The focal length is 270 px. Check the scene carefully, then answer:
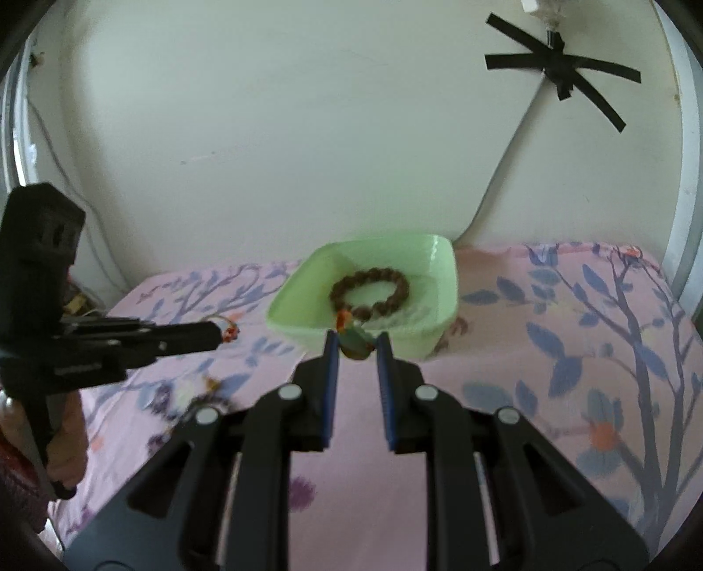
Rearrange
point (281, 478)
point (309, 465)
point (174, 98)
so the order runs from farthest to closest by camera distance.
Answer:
1. point (174, 98)
2. point (309, 465)
3. point (281, 478)

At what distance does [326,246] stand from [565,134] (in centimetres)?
34.0

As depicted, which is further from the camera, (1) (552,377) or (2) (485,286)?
(2) (485,286)

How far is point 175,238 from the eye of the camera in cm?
47.4

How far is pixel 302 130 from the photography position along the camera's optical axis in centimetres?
29.4

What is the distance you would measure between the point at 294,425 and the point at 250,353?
239mm

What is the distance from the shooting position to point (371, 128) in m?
0.275

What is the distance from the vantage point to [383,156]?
29.2 centimetres

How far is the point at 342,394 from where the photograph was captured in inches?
8.45

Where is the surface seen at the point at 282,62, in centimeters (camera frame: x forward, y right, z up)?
(24.1, -8.9, 26.1)

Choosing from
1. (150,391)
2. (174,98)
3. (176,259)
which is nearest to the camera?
(150,391)

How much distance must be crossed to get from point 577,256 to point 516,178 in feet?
0.453

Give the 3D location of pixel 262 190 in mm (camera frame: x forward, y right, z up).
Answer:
(361, -135, 126)

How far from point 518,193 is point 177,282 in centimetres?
64.7

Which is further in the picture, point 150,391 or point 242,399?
point 150,391

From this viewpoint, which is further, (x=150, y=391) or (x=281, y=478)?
(x=150, y=391)

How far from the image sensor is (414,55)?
210 mm

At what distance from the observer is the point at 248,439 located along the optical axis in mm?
58

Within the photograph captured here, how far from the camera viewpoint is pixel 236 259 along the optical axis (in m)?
0.462

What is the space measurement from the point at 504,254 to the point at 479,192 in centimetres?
8.9

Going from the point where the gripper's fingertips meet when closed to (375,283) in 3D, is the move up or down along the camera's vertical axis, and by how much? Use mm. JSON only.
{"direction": "up", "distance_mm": 30}

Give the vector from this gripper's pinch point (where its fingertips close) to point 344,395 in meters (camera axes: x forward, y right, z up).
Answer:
(0.084, -0.010, -0.063)

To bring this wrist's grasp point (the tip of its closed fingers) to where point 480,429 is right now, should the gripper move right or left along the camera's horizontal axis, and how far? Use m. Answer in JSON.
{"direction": "right", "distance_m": 0.036}

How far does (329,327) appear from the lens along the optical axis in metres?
0.288

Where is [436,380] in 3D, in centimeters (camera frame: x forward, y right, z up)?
(20.5, 6.7, -8.4)

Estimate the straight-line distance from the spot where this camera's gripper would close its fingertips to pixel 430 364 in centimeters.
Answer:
11.8

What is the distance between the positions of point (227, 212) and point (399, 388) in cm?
41.6
